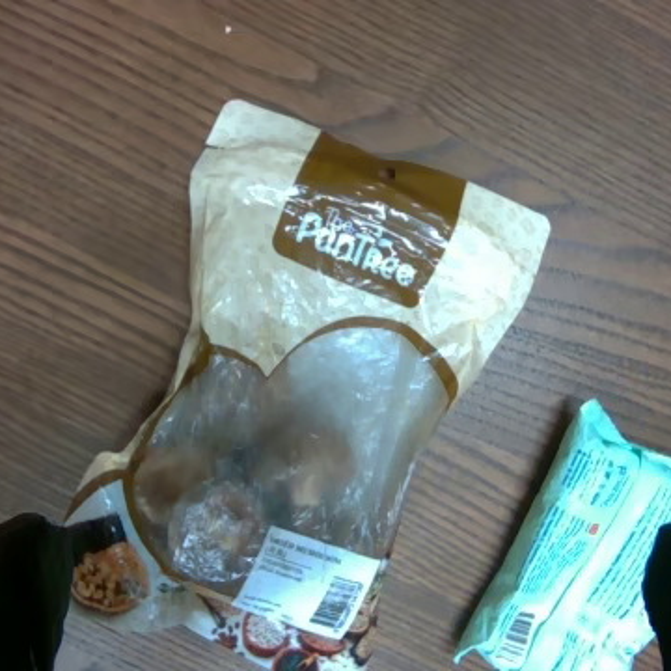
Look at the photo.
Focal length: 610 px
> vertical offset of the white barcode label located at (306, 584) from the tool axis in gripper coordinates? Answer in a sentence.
The up/down move of the end effector in its own frame that lines it up with the white barcode label located at (306, 584) is 119 mm down.
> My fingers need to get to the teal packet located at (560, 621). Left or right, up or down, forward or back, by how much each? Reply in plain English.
90 mm right, 153 mm down and 109 mm forward in the hand's frame.
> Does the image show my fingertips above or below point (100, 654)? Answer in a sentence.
The fingertips appear above point (100, 654) in the image.
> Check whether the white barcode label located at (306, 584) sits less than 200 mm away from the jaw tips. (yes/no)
yes
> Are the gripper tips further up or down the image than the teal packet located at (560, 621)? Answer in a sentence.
The gripper tips are further up in the image.
